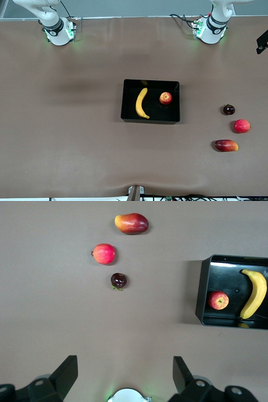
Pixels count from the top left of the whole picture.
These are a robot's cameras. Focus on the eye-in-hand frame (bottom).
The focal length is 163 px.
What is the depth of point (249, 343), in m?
0.671
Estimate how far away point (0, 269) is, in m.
0.666
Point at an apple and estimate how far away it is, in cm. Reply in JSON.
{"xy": [218, 300], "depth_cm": 58.1}
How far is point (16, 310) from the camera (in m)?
0.696
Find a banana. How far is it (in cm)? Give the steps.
Position in the image: (254, 293)
Edges: (253, 314), (254, 271)
Apparent size = sqrt((254 - 253)^2 + (314 - 271)^2) = 43 px
Actual size ≈ 16.0 cm
Depth = focal length * actual size / apparent size = 163 * 16.0 / 43 = 60.7 cm
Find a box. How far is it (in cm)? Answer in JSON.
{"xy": [201, 293], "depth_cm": 58.8}
